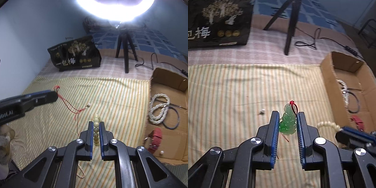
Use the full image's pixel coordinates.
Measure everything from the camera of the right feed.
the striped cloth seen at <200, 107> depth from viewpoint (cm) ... 23
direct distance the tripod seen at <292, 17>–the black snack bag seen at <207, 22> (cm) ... 23
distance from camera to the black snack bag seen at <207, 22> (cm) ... 25
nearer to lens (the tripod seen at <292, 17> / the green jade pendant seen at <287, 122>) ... green jade pendant
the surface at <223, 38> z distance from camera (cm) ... 30
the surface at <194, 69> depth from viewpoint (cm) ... 26
